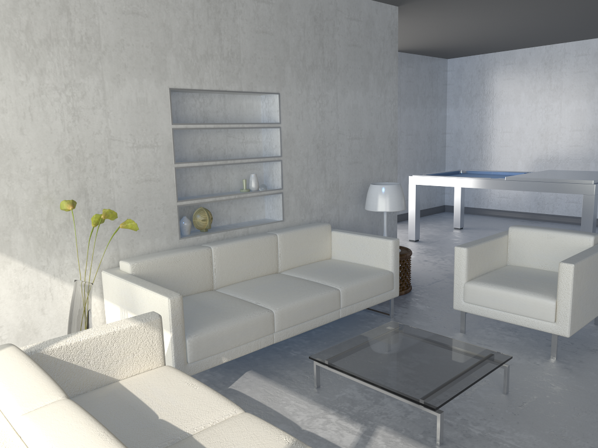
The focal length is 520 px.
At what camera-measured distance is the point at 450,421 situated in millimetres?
2447

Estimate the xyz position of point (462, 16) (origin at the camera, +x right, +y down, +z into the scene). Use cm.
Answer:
(167, -212, 528)

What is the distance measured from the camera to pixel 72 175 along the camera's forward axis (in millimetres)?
2944

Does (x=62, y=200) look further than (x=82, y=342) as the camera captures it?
Yes

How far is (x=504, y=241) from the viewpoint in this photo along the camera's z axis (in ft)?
12.3

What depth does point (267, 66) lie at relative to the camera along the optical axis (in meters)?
3.82

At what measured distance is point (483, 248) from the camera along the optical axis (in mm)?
3545

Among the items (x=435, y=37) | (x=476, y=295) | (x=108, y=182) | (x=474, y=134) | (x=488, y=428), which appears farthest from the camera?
(x=474, y=134)

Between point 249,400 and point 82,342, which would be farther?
point 249,400

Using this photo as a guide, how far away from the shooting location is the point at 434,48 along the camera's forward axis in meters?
7.23

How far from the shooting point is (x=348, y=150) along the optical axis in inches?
178

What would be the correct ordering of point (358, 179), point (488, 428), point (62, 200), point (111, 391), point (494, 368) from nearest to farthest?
point (111, 391)
point (488, 428)
point (494, 368)
point (62, 200)
point (358, 179)

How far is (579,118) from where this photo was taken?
279 inches

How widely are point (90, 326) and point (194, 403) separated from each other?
971mm

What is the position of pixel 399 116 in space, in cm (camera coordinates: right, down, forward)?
(148, -158, 766)

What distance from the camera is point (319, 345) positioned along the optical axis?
338cm

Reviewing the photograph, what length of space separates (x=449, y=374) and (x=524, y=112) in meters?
6.19

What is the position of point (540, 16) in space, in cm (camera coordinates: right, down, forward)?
(250, -215, 536)

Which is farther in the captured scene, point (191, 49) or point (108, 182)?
point (191, 49)

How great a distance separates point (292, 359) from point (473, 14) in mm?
3983

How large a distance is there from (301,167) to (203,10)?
138cm

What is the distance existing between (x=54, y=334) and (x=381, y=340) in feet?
6.13

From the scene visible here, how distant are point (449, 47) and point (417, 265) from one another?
3.58 m
